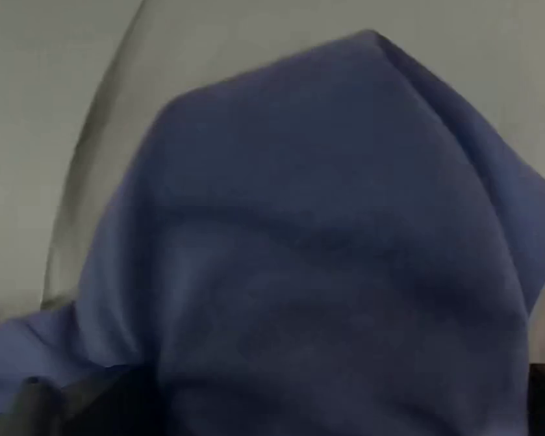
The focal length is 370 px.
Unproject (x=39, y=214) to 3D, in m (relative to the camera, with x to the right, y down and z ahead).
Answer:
(-0.080, -0.001, 0.111)

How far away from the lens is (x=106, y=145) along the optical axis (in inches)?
4.24

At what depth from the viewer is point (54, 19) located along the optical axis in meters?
0.133

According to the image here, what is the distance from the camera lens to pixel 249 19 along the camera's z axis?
103mm

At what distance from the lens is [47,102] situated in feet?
0.397

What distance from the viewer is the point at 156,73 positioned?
108mm

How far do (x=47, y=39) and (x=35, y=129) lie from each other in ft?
0.147

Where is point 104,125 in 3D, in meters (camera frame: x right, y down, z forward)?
(-0.055, -0.029, 0.110)

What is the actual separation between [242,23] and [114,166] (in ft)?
0.189

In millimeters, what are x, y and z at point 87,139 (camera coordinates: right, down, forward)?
(-61, -25, 110)

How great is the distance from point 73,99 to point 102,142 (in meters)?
0.026

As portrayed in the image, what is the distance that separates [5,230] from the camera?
0.115m

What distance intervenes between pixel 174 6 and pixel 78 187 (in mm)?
68

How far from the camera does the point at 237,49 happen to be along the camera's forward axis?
101 millimetres

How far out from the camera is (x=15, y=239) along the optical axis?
11.3 centimetres

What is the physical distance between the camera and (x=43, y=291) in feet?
0.346
